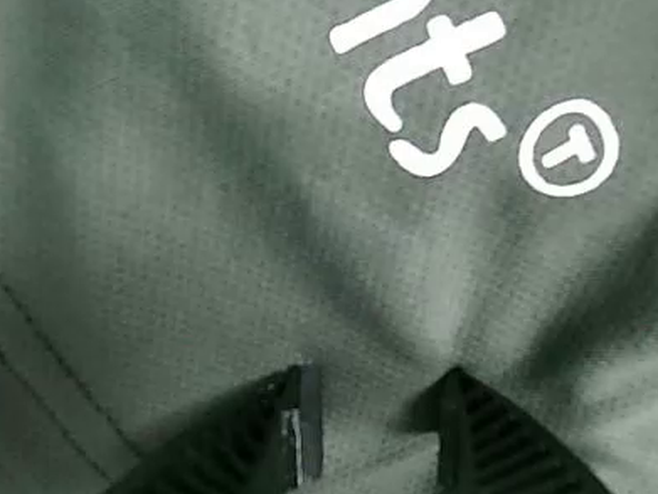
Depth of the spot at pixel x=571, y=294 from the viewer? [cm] 12cm
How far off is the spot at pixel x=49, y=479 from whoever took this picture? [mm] 128mm
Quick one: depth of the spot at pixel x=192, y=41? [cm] 10cm
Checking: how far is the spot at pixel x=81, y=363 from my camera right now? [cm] 12cm
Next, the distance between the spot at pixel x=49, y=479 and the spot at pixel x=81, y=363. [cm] 2cm
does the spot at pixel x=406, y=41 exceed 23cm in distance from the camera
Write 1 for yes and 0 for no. 0
